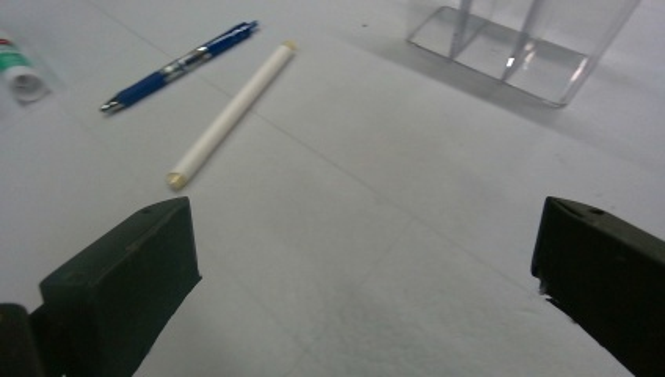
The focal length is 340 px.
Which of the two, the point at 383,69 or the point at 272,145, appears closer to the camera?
the point at 272,145

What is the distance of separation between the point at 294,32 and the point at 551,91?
208mm

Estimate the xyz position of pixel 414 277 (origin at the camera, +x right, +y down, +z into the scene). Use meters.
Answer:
(0.044, 0.048, 0.182)

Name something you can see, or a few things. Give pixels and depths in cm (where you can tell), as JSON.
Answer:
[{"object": "clear compartment box", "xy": [524, 47]}, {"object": "white stick", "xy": [234, 110], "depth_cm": 24.5}, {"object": "blue pen", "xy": [179, 65], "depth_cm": 28.0}]

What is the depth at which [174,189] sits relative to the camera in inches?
8.97

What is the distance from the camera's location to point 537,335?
6.36 inches

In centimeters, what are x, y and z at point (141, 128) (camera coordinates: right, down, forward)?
(-14.6, -4.6, 26.1)

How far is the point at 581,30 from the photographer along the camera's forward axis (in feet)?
0.852

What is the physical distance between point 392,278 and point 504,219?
72mm

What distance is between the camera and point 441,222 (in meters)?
0.196

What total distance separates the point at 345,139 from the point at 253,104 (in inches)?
3.15

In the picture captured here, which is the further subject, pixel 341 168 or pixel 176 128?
pixel 176 128

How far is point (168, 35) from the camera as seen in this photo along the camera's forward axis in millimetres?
319

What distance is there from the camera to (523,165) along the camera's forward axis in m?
0.208

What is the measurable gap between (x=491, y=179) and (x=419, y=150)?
0.155ft

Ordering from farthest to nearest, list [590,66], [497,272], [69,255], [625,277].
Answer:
[590,66]
[69,255]
[497,272]
[625,277]

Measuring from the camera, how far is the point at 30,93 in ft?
0.943

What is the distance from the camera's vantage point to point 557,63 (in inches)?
9.68
